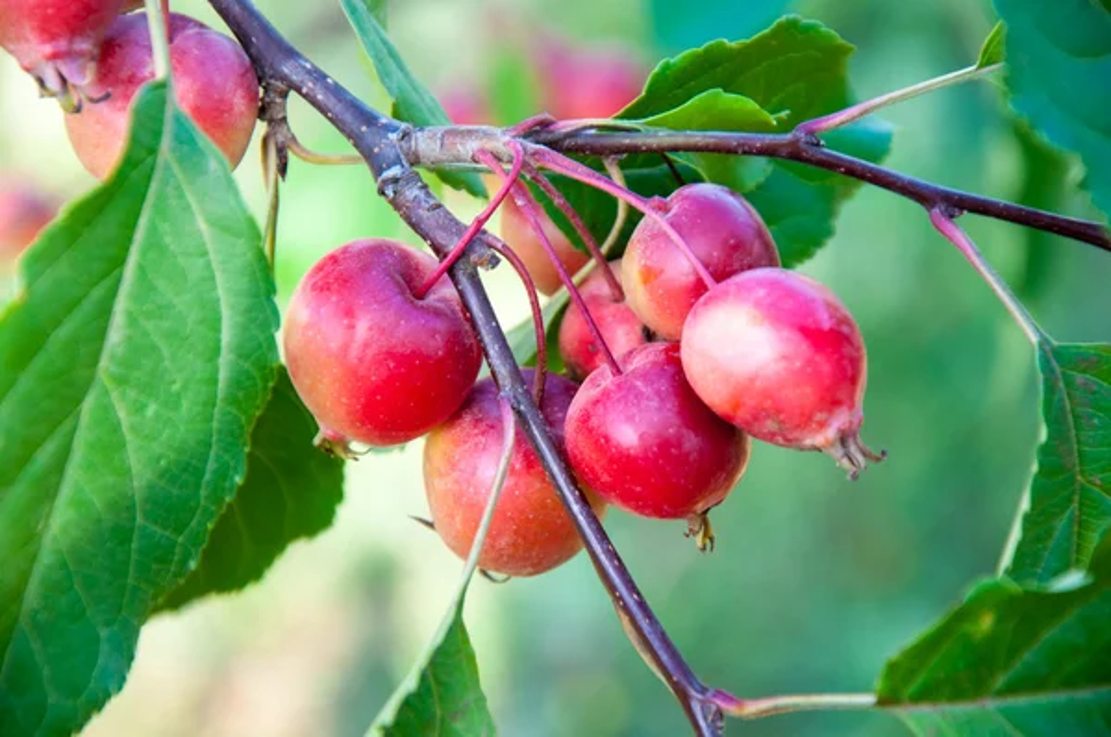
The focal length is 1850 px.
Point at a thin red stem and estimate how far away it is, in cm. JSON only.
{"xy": [554, 258], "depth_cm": 26.2}
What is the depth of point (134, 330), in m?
0.249
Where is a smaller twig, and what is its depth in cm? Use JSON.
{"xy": [889, 100], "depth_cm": 28.2}
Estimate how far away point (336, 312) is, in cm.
27.0
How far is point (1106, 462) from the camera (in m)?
0.280
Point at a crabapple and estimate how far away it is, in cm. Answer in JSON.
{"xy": [378, 345], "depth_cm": 26.8}
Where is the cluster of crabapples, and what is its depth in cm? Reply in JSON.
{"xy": [628, 356], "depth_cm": 26.9}
